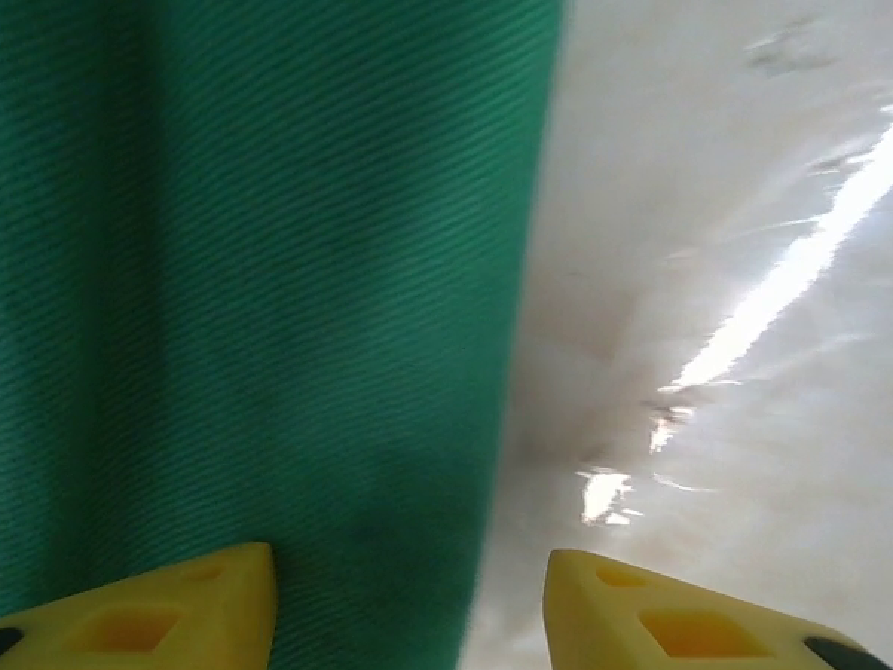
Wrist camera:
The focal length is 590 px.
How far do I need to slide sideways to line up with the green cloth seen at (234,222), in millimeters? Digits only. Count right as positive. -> -23
